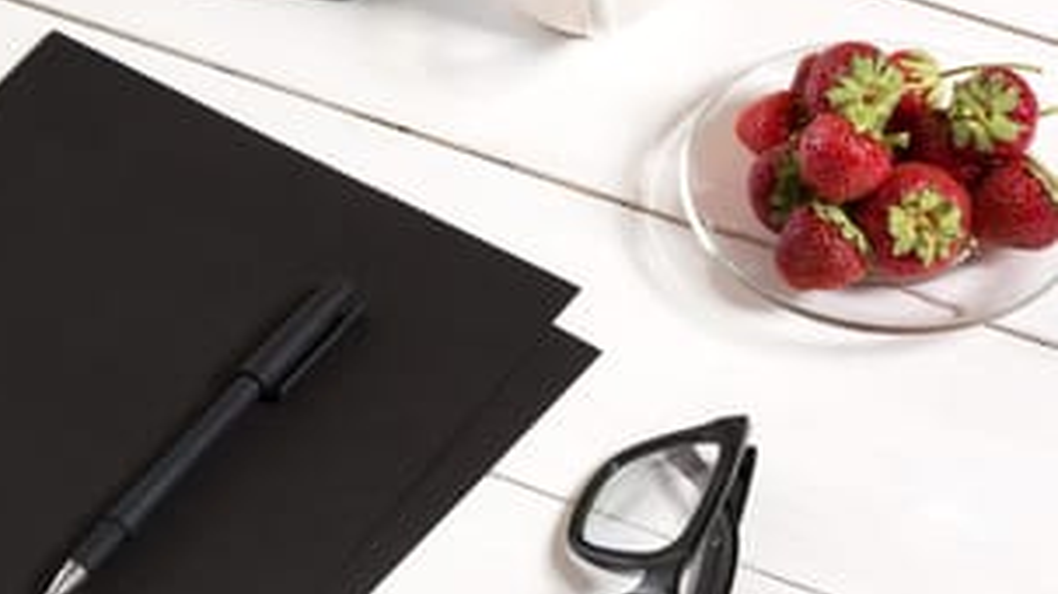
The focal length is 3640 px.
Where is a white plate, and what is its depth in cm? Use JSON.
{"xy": [846, 305], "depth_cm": 119.2}
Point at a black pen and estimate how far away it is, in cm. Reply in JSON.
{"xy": [214, 424], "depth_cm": 117.0}
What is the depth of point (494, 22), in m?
1.28
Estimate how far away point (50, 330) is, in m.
1.21
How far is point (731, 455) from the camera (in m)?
1.15
